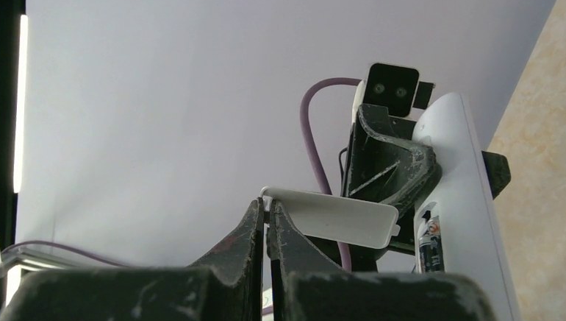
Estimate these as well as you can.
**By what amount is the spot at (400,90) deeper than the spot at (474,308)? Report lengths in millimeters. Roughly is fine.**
236

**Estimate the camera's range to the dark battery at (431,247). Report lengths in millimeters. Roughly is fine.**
129

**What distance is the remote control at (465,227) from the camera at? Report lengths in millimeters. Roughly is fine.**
120

